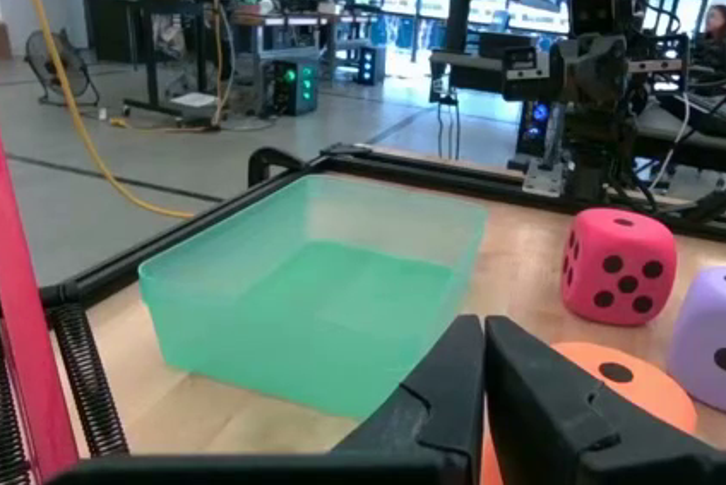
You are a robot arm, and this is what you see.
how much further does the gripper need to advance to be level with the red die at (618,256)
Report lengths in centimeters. 33.5
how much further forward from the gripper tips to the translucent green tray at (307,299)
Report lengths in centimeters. 32.5
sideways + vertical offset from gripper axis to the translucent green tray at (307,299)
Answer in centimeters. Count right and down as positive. (-11.6, 15.3)
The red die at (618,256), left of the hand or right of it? right
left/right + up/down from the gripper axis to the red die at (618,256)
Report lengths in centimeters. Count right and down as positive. (14.6, 11.8)
